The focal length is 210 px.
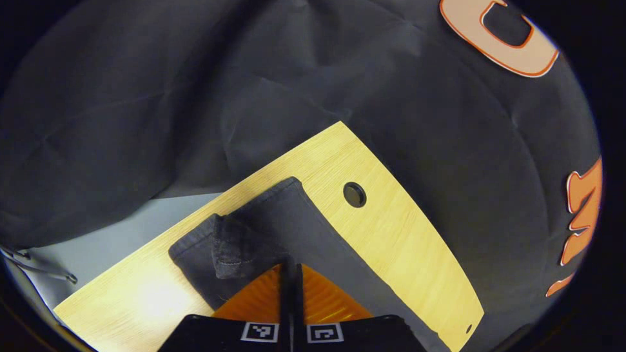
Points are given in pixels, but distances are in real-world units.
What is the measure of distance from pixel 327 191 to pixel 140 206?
93.4 centimetres

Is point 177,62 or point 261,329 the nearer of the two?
point 261,329

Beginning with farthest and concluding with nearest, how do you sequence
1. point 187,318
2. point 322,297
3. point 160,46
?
point 160,46
point 322,297
point 187,318

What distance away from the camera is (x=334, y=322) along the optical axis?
0.066 m

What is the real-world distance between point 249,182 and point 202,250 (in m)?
0.135

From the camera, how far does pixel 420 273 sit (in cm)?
35.9

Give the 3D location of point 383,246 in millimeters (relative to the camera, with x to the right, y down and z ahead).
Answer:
(136, 150, 356)

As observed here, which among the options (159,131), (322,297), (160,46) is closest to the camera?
(322,297)

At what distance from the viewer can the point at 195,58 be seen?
363mm

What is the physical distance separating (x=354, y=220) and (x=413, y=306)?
0.261 m

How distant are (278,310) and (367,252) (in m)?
0.288

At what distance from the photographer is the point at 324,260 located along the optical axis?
11.45 inches

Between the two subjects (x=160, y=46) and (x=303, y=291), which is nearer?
(x=303, y=291)

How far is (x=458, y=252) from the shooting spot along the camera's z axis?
41.8 cm

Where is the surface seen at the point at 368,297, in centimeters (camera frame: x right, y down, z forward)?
(10.0, 23.1, 28.5)

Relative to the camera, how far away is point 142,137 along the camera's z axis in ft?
1.427

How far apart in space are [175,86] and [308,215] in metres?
0.474

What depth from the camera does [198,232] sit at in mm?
220

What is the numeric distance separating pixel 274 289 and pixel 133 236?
101.6 centimetres

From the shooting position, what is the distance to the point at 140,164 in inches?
20.01

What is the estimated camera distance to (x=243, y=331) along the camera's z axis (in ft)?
0.187

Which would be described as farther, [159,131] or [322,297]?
[159,131]

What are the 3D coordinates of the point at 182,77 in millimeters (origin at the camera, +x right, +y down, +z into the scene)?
(-316, -283, 382)
